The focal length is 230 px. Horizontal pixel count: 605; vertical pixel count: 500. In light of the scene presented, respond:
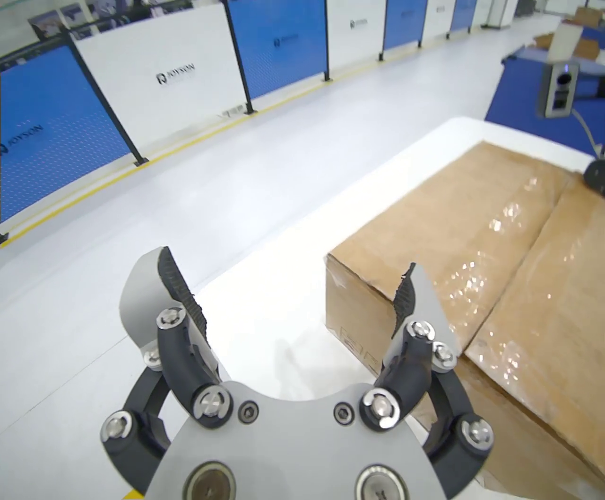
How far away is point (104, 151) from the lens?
1987mm

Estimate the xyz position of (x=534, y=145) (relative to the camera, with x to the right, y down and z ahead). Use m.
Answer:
(0.688, -0.313, 0.586)

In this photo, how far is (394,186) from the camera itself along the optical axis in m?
0.521

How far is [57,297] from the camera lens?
1290 millimetres

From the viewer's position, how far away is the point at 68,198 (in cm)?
201.2

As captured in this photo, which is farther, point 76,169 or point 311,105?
point 311,105

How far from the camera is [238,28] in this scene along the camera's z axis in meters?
2.203

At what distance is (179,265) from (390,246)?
53.36 inches

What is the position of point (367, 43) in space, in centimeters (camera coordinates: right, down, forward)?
(117.7, -338.3, 343.4)

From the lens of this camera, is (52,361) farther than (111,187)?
No

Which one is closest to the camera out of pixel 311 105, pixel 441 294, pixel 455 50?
pixel 441 294

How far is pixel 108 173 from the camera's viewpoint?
2.146 meters

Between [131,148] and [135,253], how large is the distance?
1315 millimetres

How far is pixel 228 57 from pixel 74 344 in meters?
2.837

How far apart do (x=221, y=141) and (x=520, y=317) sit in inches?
105.71

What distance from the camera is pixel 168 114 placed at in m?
2.185

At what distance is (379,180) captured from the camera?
0.539m

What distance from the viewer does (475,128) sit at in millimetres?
671

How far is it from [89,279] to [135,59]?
6.199 feet

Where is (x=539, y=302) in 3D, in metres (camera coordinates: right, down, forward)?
(0.179, 0.035, 0.151)

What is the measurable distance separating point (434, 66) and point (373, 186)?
435.1 cm

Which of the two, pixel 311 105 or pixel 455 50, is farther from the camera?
pixel 455 50

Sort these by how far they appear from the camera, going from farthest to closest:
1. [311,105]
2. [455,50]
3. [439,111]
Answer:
[455,50] → [311,105] → [439,111]
